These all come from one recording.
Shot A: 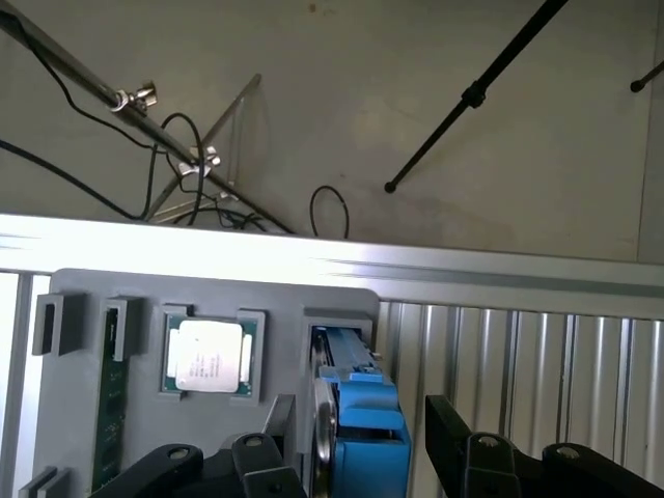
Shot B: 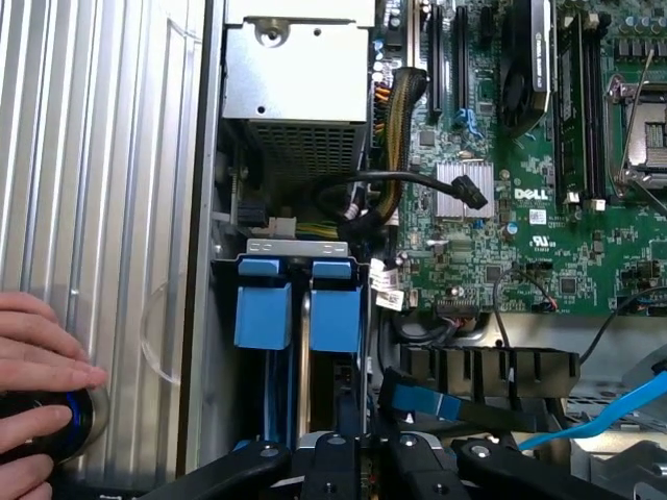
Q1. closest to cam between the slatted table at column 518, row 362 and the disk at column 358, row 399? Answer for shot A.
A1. the disk

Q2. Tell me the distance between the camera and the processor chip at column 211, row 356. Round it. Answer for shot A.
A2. around 24 centimetres

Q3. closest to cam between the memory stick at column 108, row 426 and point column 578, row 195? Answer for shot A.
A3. the memory stick at column 108, row 426

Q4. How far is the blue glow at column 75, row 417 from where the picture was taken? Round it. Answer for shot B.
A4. around 30 centimetres

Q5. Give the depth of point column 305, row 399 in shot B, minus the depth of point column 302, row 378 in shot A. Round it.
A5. -7 centimetres

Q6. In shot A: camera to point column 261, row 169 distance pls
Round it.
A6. around 111 centimetres

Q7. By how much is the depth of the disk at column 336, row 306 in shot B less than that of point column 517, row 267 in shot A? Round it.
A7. 9 centimetres

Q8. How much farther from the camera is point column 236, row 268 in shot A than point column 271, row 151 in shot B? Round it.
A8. 5 centimetres

